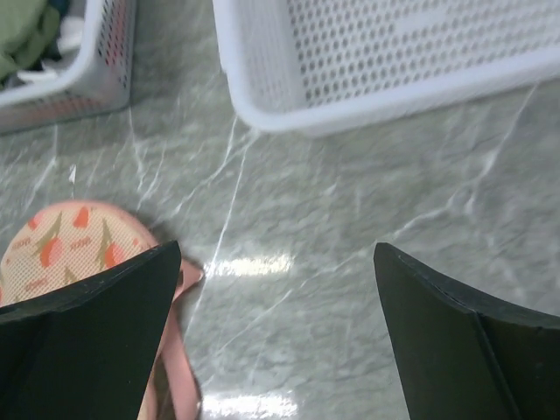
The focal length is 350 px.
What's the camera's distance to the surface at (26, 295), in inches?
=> 12.8 in
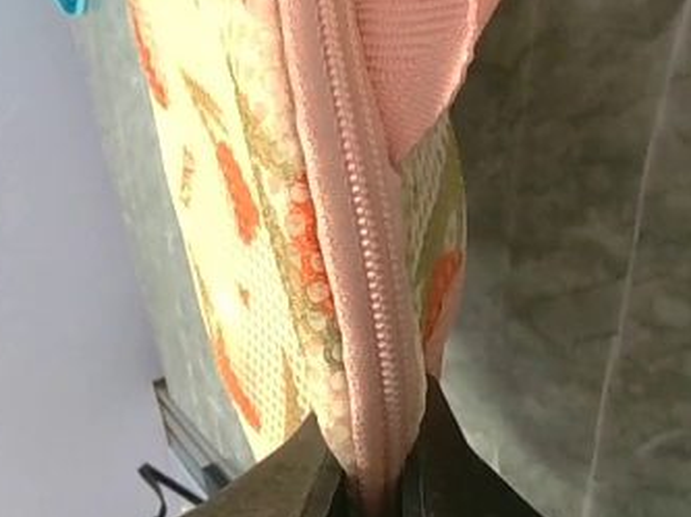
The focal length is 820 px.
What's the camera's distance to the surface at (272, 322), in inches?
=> 7.2 in
